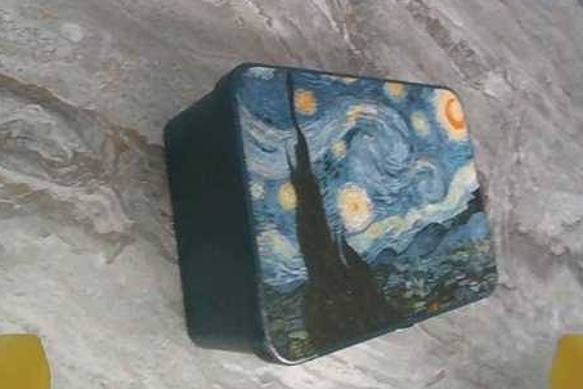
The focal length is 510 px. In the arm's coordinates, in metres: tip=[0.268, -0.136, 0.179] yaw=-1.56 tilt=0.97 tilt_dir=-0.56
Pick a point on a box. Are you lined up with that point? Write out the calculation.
Box: at (328, 210)
Spot straight below the gripper: (62, 348)
Gap right in the image ≈ 0.089 m
Gap up in the image ≈ 0.061 m
Image right, in the arm's axes = (cos(yaw), sin(yaw)) = (cos(-1.56), sin(-1.56)) = (0.011, -1.000)
Image up, in the arm's axes = (-sin(yaw), cos(yaw)) = (1.000, 0.011)
Move = gap right * image right + gap up * image up = 0.089 * (0.011, -1.000) + 0.061 * (1.000, 0.011) = (0.062, -0.088) m
Target = tip + move = (0.268, -0.136) + (0.062, -0.088) = (0.330, -0.224) m
Distance to move = sqrt(0.062^2 + (-0.088)^2) = 0.108 m
Lined up (within 0.02 m)? 0.108 >= 0.02, so no
